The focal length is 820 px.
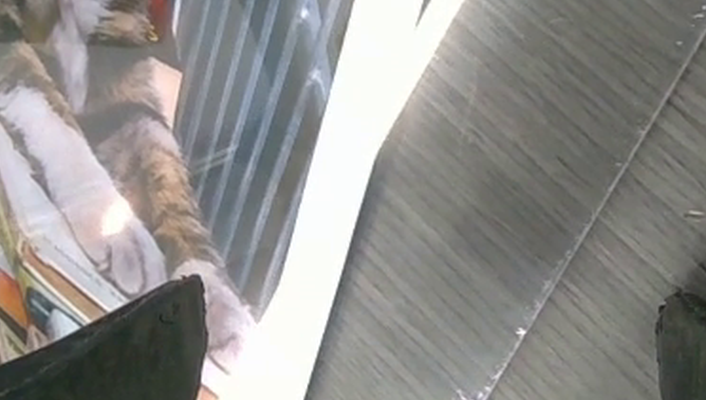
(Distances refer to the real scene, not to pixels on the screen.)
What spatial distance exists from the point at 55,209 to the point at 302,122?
0.351 ft

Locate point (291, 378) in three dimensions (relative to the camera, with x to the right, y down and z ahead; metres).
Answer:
(-0.015, 0.045, 0.211)

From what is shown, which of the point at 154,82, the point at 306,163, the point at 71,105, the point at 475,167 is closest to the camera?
the point at 475,167

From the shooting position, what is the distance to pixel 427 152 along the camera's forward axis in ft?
0.560

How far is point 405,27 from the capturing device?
0.545 ft

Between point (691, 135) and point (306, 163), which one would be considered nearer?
point (691, 135)

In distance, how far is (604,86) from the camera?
0.470 feet

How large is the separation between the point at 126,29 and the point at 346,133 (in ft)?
0.240

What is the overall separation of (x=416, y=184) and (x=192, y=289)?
0.052 meters

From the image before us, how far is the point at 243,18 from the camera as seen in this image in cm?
19.2

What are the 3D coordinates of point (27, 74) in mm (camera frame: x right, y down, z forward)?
(-94, -37, 252)

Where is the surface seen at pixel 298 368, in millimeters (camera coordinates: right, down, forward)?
(-13, 43, 208)

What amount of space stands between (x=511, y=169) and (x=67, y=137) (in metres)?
0.143

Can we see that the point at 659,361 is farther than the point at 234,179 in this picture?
No

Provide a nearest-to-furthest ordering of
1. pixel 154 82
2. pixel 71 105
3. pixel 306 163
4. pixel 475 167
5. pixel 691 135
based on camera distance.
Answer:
pixel 691 135 < pixel 475 167 < pixel 306 163 < pixel 154 82 < pixel 71 105

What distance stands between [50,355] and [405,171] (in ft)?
0.283

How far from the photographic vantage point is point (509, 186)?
0.526ft

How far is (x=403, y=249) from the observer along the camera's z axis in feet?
0.594

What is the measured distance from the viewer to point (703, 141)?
0.440 ft

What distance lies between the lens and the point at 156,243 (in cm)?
23.1

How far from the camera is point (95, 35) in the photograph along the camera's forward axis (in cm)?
22.7

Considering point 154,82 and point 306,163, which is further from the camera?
point 154,82

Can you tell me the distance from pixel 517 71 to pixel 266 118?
0.066m
